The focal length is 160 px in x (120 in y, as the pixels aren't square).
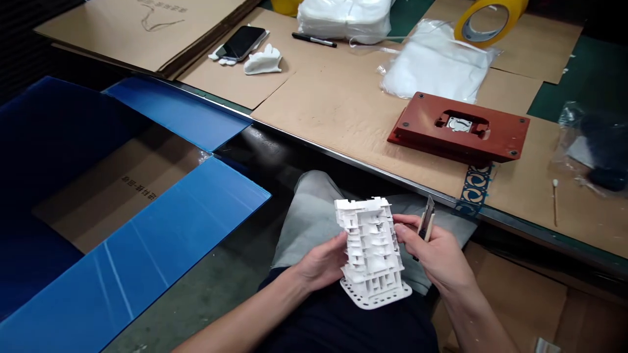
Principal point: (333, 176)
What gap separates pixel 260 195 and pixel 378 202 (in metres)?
0.216

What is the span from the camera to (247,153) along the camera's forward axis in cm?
108.2

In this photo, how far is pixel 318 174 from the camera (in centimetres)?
57.5

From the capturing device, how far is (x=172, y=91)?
0.433 metres

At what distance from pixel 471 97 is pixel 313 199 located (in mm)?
516

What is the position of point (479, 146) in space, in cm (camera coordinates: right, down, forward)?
(24.5, -6.6, 26.5)

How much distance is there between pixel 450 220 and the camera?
0.391 meters

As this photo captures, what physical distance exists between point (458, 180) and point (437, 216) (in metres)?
0.152

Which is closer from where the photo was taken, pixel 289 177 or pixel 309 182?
pixel 309 182

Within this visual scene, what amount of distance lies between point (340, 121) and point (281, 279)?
1.304ft

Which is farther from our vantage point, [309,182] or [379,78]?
[309,182]

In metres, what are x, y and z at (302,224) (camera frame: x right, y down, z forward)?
(-0.082, 0.166, 0.406)

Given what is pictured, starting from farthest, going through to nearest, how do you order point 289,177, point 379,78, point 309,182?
point 289,177
point 309,182
point 379,78

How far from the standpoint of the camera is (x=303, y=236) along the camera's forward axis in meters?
0.374

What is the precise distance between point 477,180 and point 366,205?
0.848 feet

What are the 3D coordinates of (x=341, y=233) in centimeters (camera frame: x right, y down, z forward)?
(1.0, 10.6, 22.0)

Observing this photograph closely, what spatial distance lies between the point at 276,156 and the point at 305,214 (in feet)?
2.490

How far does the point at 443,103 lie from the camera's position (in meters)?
0.293

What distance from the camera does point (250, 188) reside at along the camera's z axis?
0.312 m

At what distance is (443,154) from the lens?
324mm

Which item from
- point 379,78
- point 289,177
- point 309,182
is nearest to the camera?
point 379,78

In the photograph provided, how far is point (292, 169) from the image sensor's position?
102.0 cm
